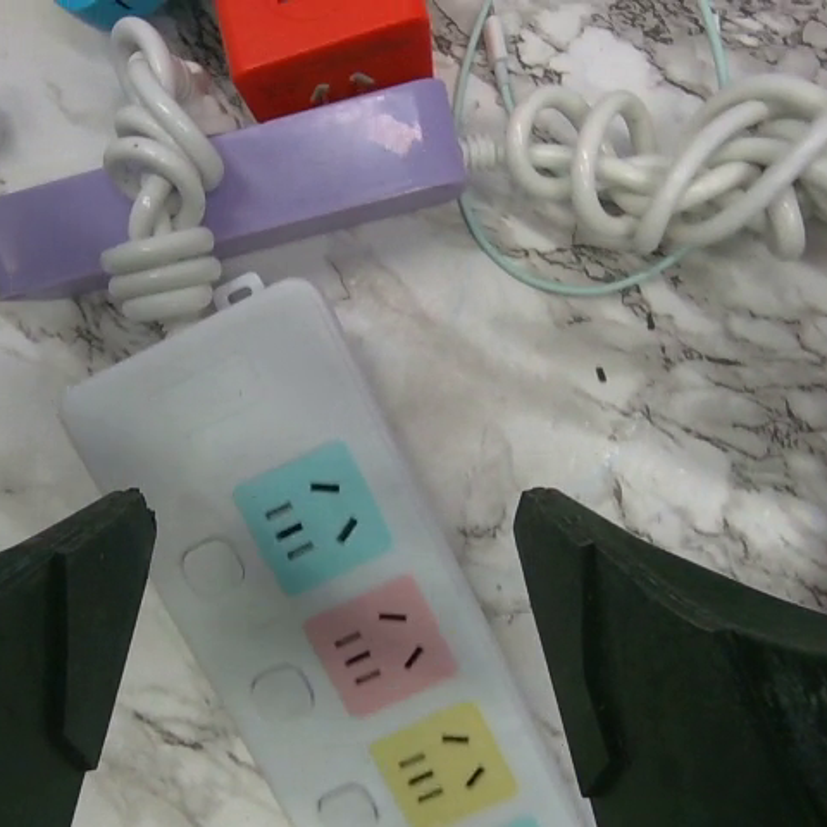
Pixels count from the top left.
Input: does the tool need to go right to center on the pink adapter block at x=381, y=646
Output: Yep.
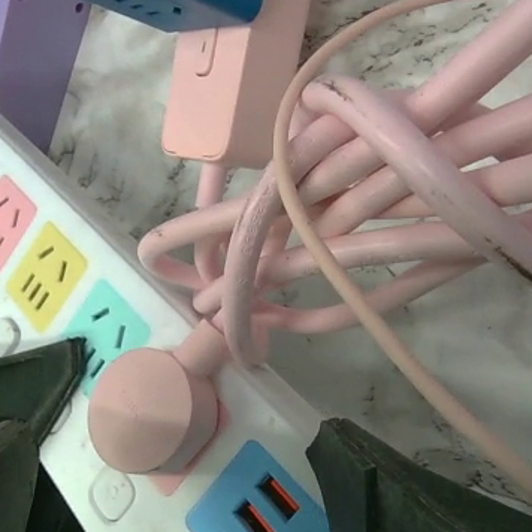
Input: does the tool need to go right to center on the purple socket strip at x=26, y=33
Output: Nope.
